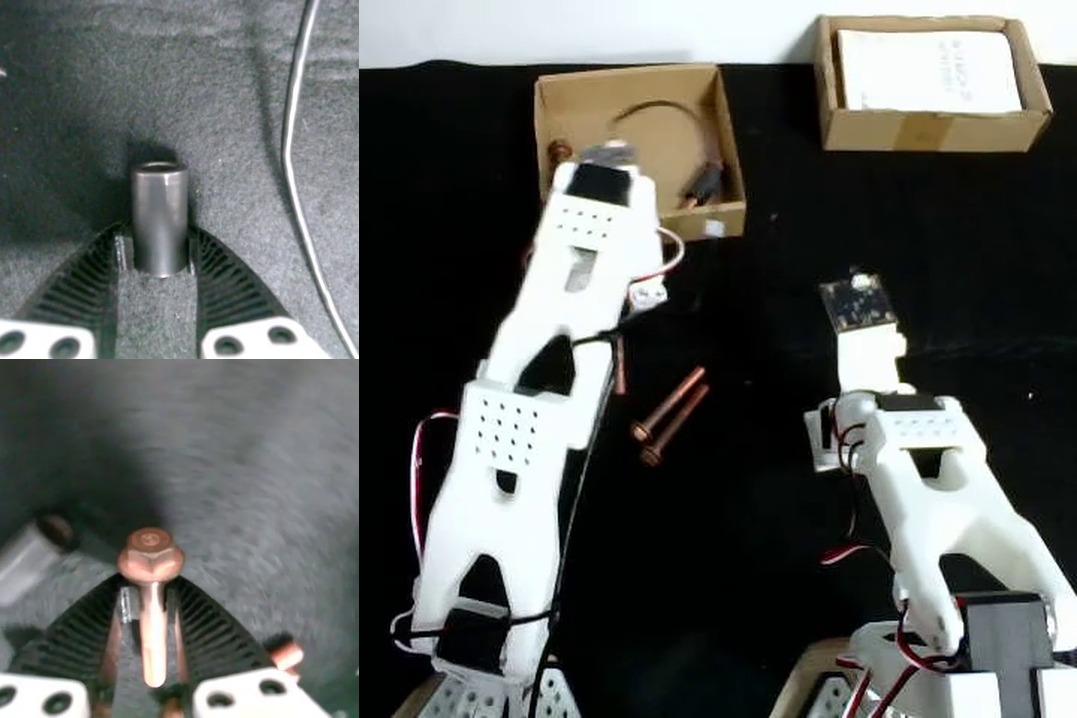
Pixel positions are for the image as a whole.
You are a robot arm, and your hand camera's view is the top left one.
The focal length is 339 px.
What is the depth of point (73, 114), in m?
0.120
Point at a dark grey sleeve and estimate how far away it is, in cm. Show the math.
Position in the image: (160, 215)
Edges: (159, 162), (159, 277)
Apparent size = 277 - 162 = 115 px
True size ≈ 3.8 cm
Distance from the camera = focal length * true size / apparent size = 339 * 3.8 / 115 = 11.2 cm
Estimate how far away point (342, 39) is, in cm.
11.8
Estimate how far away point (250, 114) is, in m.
0.121
